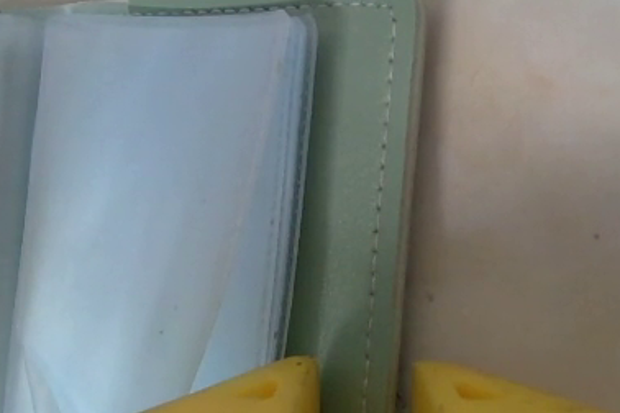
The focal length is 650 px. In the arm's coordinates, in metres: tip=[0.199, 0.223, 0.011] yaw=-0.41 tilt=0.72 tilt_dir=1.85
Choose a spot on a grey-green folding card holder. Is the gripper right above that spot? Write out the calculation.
Grey-green folding card holder: at (345, 318)
Going straight down, the gripper lands at: (370, 388)
Offset right in the image ~ -0.002 m
Offset up in the image ~ 0.011 m
Image right, in the arm's axes = (cos(yaw), sin(yaw)) = (cos(-0.41), sin(-0.41)) = (0.917, -0.399)
Image up, in the arm's axes = (-sin(yaw), cos(yaw)) = (0.399, 0.917)
Move = offset right * image right + offset up * image up = -0.002 * (0.917, -0.399) + 0.011 * (0.399, 0.917) = (0.003, 0.011) m
New position = tip + move = (0.199, 0.223) + (0.003, 0.011) = (0.202, 0.234) m
Length of the move = sqrt(0.003**2 + 0.011**2) = 0.011 m
Lined up (within 0.02 m)? 0.011 < 0.02, so yes
